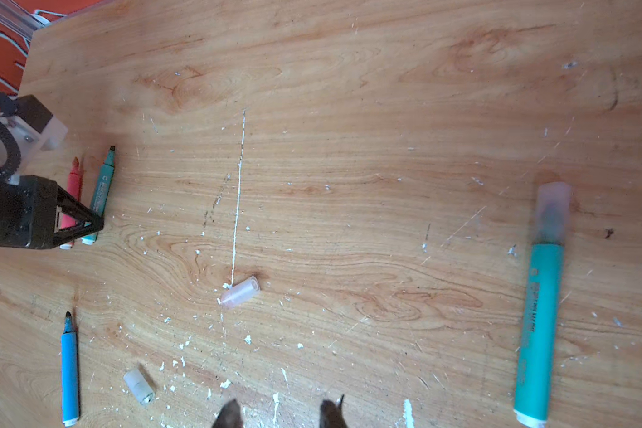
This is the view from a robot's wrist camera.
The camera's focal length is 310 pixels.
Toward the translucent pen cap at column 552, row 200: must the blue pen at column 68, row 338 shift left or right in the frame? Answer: Right
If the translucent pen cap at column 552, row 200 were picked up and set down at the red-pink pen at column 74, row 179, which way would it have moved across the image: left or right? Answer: Left
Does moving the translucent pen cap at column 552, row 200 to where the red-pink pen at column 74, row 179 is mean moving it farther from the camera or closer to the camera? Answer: Farther
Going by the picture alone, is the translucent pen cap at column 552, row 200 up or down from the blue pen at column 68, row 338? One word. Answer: Up
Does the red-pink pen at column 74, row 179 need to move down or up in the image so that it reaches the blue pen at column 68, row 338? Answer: Down
